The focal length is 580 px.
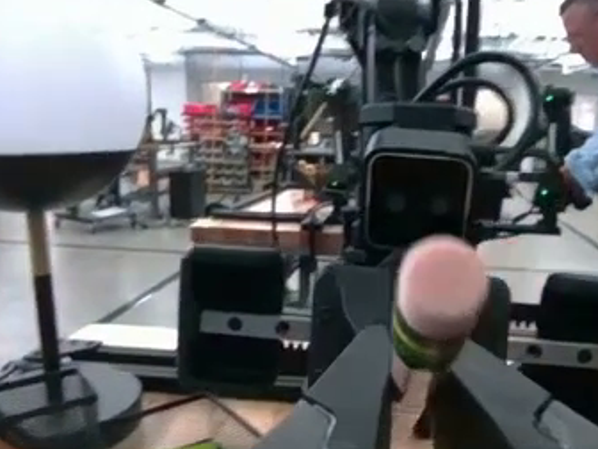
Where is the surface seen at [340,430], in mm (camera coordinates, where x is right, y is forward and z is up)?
(5, 65, -24)

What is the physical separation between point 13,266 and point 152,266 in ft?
3.337

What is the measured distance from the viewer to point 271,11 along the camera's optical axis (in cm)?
481.1

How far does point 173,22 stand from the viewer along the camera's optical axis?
494.8 centimetres

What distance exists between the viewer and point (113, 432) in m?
0.517

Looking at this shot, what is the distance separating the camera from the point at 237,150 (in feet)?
16.736

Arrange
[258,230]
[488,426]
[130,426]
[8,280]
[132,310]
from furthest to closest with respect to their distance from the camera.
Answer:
[8,280]
[132,310]
[258,230]
[130,426]
[488,426]

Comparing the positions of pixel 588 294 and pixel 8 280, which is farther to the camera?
pixel 8 280

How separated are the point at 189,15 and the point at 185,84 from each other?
1.825 feet

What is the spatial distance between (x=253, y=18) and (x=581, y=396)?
195.94 inches

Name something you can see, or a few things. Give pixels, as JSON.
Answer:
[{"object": "green ferrule", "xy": [422, 353]}]

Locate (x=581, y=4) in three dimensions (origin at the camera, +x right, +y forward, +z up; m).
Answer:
(0.756, 1.489, 0.590)

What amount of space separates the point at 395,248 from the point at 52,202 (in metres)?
0.358

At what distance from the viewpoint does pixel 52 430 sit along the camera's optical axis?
406mm

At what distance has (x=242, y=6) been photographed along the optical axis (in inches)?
189.96

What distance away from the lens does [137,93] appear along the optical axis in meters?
0.534

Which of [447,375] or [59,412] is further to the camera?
[59,412]

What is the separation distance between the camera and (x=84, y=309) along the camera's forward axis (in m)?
3.468
